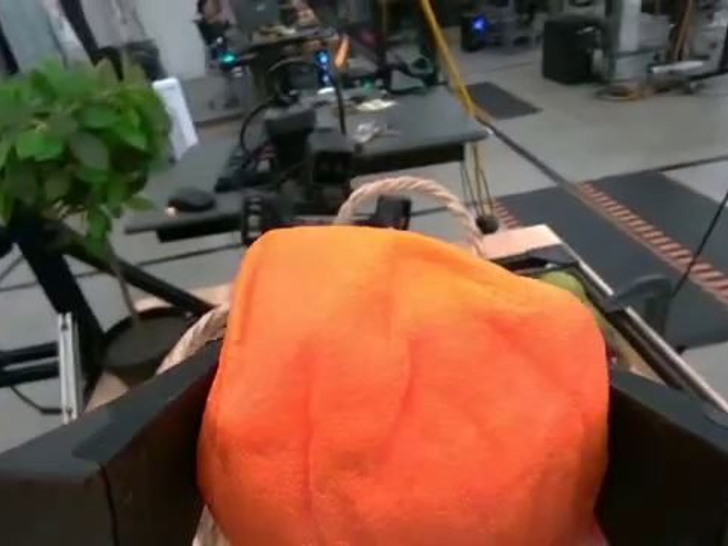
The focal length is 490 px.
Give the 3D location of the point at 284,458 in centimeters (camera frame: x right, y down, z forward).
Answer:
(-1.2, 2.8, 7.3)

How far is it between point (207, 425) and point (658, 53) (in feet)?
17.87

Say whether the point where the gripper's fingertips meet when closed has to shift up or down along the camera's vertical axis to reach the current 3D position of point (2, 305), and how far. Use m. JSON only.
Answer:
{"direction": "down", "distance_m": 0.184}

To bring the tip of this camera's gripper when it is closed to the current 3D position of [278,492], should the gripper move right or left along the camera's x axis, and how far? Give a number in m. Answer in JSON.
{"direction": "left", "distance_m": 0.019}

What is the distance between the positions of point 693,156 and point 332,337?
372.0 cm

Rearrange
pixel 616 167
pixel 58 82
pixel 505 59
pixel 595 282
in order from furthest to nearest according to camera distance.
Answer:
pixel 505 59
pixel 616 167
pixel 595 282
pixel 58 82

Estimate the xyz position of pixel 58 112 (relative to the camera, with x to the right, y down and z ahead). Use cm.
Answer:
(-27.4, -14.3, 42.8)

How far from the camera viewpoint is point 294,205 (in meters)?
0.49

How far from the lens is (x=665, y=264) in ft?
7.13

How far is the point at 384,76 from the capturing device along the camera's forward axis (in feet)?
4.67

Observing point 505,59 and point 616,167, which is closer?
point 616,167

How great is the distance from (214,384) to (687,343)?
6.711 feet

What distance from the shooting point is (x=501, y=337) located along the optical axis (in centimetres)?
7.9

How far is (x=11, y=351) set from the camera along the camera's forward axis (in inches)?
30.96

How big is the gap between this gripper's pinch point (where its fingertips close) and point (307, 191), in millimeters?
421

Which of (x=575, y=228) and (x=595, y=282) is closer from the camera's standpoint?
(x=595, y=282)

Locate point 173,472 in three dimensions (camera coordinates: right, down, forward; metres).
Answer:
(-0.030, 0.032, 0.077)

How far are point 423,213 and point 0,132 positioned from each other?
2444mm

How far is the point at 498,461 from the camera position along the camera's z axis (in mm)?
73

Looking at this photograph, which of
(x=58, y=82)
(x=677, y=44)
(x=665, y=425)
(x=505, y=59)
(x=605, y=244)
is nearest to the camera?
(x=665, y=425)

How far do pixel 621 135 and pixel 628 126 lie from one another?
0.23 m

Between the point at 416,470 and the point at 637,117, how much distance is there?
14.774 feet

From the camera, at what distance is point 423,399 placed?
0.246ft

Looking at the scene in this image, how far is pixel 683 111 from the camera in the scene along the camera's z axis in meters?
3.81

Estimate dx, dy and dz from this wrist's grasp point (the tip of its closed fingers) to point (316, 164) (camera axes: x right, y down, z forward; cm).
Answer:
(-5.6, -13.1, 39.9)

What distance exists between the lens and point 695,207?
8.451 ft

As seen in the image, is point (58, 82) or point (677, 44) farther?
point (677, 44)
